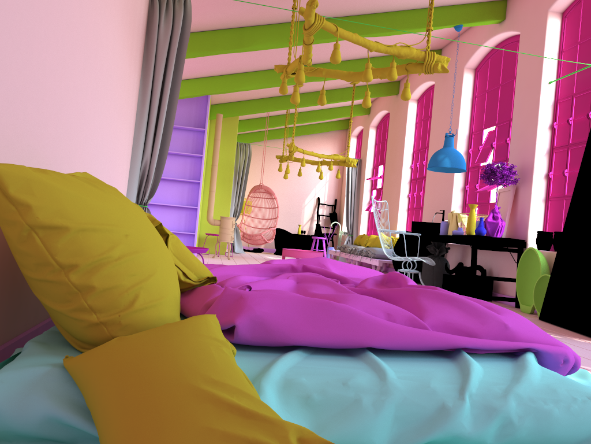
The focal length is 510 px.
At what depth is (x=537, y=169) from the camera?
6146 mm

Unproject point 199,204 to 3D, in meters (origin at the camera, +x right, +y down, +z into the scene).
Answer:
(-1.73, -0.42, 9.20)

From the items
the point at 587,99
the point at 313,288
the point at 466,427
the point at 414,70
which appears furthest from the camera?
the point at 587,99

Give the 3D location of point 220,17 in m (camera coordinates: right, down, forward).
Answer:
(-0.89, -2.49, 6.07)

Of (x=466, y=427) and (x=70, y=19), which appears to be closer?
(x=466, y=427)

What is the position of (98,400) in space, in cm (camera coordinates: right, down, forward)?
(-47, 41, 123)

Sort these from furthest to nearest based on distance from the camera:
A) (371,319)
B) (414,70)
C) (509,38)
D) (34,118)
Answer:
(509,38) > (414,70) > (34,118) > (371,319)

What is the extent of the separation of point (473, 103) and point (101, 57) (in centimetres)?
653

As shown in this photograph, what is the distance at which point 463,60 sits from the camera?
27.0 ft

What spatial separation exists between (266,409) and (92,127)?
7.89ft

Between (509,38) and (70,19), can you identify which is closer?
(70,19)

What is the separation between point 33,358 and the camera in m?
1.51

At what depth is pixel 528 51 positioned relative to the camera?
254 inches

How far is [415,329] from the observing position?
189 cm

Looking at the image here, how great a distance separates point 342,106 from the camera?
12.9 metres

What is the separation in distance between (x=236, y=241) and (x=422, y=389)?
447 inches

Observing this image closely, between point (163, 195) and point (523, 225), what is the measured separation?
6.06m

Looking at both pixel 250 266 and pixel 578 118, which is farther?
pixel 578 118

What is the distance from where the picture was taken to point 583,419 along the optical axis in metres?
1.64

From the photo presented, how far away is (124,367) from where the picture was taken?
50.0 inches

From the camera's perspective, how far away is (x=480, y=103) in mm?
7993

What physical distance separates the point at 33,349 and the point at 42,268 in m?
0.28

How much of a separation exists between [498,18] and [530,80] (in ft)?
4.17
